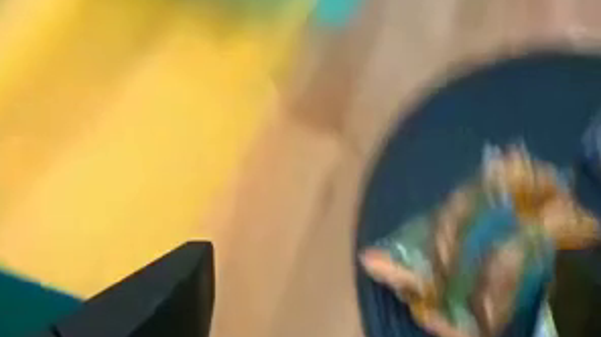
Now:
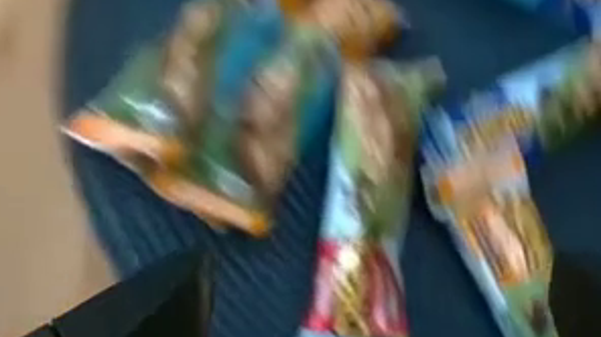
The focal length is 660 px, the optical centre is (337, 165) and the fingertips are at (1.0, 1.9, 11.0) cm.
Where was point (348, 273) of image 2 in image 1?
out of view
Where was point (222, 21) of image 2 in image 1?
[474, 208]
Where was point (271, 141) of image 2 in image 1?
[497, 300]
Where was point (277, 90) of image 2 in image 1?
[506, 265]
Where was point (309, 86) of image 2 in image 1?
[530, 267]
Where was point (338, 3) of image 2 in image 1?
[557, 212]
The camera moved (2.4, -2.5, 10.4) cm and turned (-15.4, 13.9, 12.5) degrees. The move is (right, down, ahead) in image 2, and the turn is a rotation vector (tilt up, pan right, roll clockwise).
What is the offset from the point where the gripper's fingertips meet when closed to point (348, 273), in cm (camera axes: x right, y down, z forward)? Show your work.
In image 1: out of view, so can't triangulate
Depth by eye: about 21.0 cm
Right of the camera = (x - centre x) * depth / focal length = (348 - 337) * 21.0 / 660 = 0.3 cm
Down from the camera = (y - centre y) * depth / focal length = (273 - 165) * 21.0 / 660 = 3.4 cm
From the fingertips = (right, down, depth) - fingertips = (0.3, 3.4, 21.0) - (1.0, 1.9, 11.0) = (-0.7, 1.5, 10.0) cm
Between the fingers? no
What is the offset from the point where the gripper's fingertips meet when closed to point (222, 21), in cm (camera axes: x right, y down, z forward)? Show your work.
In image 1: (474, 208)
Lens distortion: small
Without the rotation = (474, 208) rotated by (15.4, -13.9, -12.5) degrees = (300, 17)
Disparity in x = 300 - 222 = 78 px
Pixels from centre = 300 - 337 = -37 px
Depth = (focal length * move right - pixels from centre * move ahead) / disparity = (660 * 2.4 - (-37) * 10.4) / 78 = (1584 - (-384.8)) / 78 = 1968.8 / 78 = 25.2 cm
Right of the camera = (x - centre x) * depth / focal length = (222 - 337) * 25.2 / 660 = -4.4 cm
Down from the camera = (y - centre y) * depth / focal length = (21 - 165) * 25.2 / 660 = -5.5 cm
From the fingertips = (right, down, depth) - fingertips = (-4.4, -5.5, 25.2) - (1.0, 1.9, 11.0) = (-5.4, -7.4, 14.2) cm
Between the fingers? no
